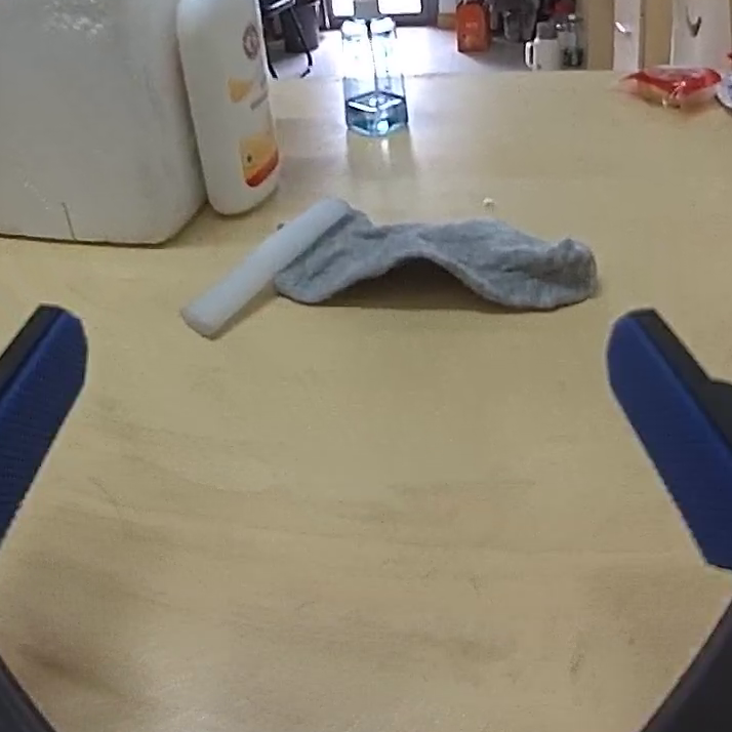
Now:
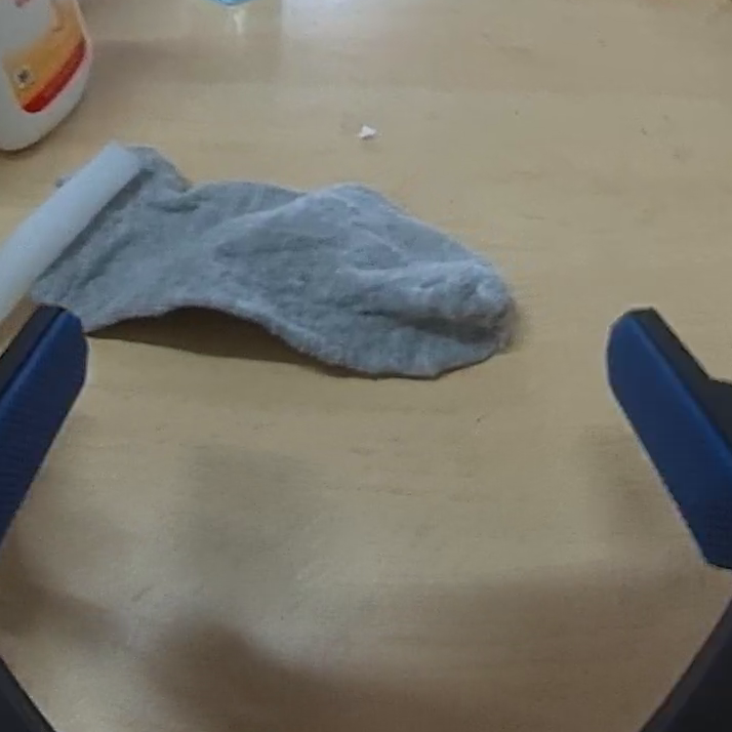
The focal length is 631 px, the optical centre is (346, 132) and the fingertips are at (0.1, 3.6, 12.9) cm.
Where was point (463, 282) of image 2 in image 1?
[567, 244]
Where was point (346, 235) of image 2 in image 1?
[491, 234]
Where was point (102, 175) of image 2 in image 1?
[320, 215]
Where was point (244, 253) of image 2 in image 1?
[434, 239]
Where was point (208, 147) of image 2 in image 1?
[380, 212]
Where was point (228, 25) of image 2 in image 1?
[376, 148]
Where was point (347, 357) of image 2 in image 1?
[500, 295]
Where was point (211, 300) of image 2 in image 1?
[422, 254]
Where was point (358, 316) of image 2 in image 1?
[504, 272]
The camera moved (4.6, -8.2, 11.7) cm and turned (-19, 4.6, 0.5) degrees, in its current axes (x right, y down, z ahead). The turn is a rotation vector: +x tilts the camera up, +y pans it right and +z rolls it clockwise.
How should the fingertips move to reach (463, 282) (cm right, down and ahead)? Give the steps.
Match in image 1: (567, 244)
Lens distortion: small
Corrected for the turn = (567, 244) rotated by (19, -4.6, -0.5) degrees = (511, 31)
Shift in y = 31 - 282 = -251 px
Pixels from centre = 31 - 132 = -101 px
Depth = (focal length * move down - pixels from centre * move ahead) / shift = (631 * (-8.2) - (-101) * 11.7) / (-251) = (-5174.2 - (-1181.7)) / (-251) = -3992.5 / (-251) = 15.9 cm
Right of the camera ≈ 3.1 cm
Down from the camera ≈ 3.9 cm
Offset = (right, down, depth) - fingertips = (3.1, 3.9, 15.9) - (0.1, 3.6, 12.9) = (3.0, 0.3, 3.0) cm
Between the fingers? no
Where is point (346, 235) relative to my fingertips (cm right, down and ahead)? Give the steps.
Match in image 1: (491, 234)
Lens distortion: small
Corrected for the turn = (491, 234) rotated by (19, -4.6, -0.5) degrees = (438, 22)
Shift in y = 22 - 235 = -213 px
Pixels from centre = 22 - 132 = -110 px
Depth = (focal length * move down - pixels from centre * move ahead) / shift = (631 * (-8.2) - (-110) * 11.7) / (-213) = (-5174.2 - (-1287)) / (-213) = -3887.2 / (-213) = 18.2 cm
Right of the camera = (x - centre x) * depth / focal length = (346 - 346) * 18.2 / 631 = 0.0 cm
Down from the camera = (y - centre y) * depth / focal length = (235 - 132) * 18.2 / 631 = 3.0 cm
Offset = (right, down, depth) - fingertips = (0.0, 3.0, 18.2) - (0.1, 3.6, 12.9) = (-0.1, -0.6, 5.3) cm
Between the fingers? no
